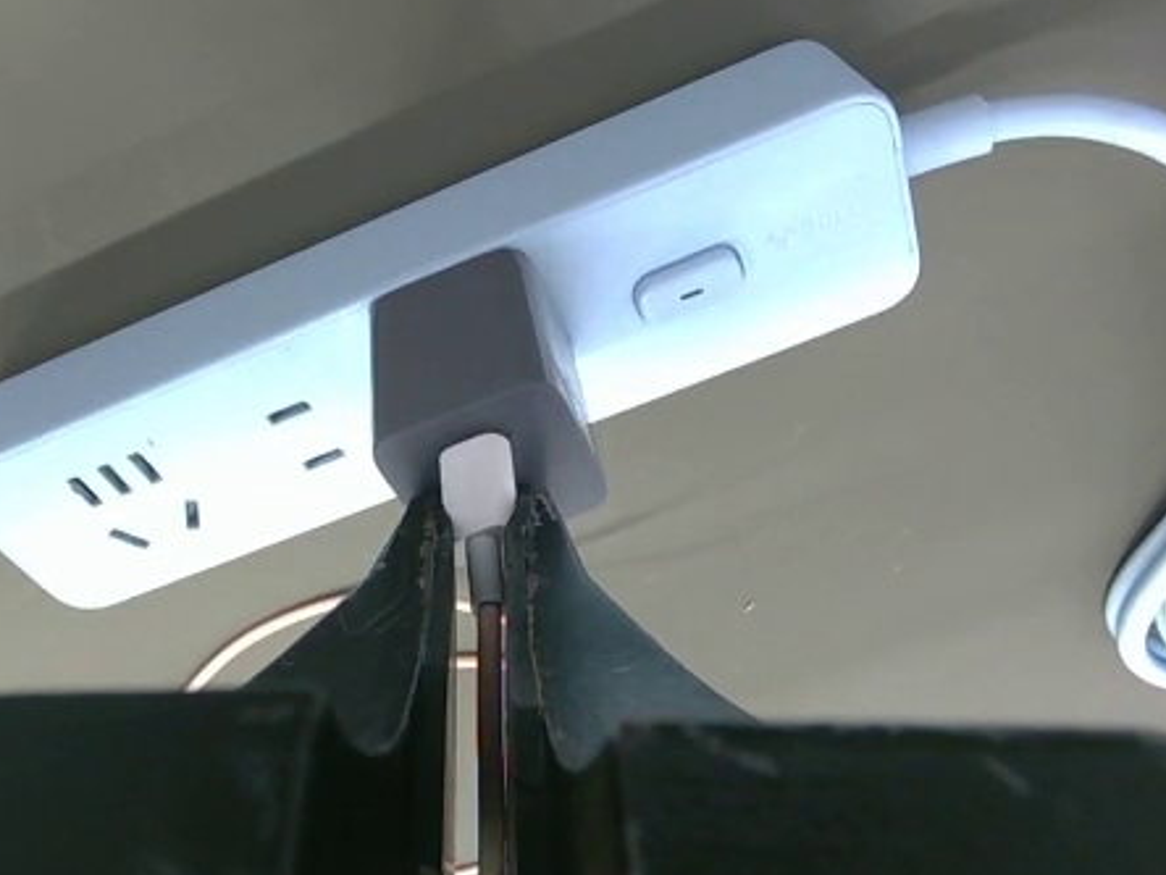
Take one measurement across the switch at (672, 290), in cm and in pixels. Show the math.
Real size: about 1.8 cm
Edges: (636, 305), (741, 263)
Size in the image = sqrt((741 - 636)^2 + (305 - 263)^2) = 113 px
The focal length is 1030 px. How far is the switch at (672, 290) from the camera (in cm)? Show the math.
Depth = focal length * real size / size in the image = 1030 * 1.8 / 113 = 16.4 cm
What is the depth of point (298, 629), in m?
0.26
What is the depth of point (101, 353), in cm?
18.9
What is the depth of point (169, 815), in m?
0.03
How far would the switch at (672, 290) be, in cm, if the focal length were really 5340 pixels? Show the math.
Depth = focal length * real size / size in the image = 5340 * 1.8 / 113 = 85.1 cm
